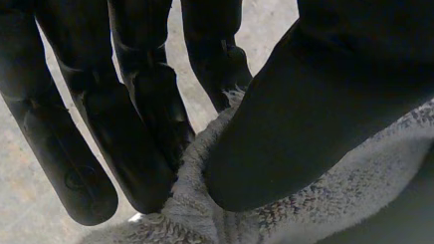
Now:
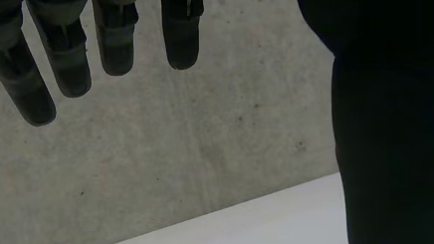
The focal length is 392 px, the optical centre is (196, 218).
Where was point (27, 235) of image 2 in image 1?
[58, 233]
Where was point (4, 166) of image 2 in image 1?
[11, 179]
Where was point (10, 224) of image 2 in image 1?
[39, 229]
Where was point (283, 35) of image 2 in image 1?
out of view
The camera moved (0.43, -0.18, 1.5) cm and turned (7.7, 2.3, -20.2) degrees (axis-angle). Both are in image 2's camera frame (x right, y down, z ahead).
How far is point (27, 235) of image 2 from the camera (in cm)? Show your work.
Same point in image 1: (58, 233)
Lens distortion: small
Corrected for the turn = (58, 233) rotated by (-7.7, -2.3, 20.2) degrees = (34, 233)
Shift in x = 34 - 27 = 7 px, too small to triangulate
Depth ≈ 64.1 cm
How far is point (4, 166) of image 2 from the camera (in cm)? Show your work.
Same point in image 1: (11, 179)
Lens distortion: small
Corrected for the turn = (11, 179) rotated by (-7.7, -2.3, 20.2) degrees = (11, 166)
Shift in x = 11 - 4 = 7 px, too small to triangulate
Depth ≈ 61.3 cm
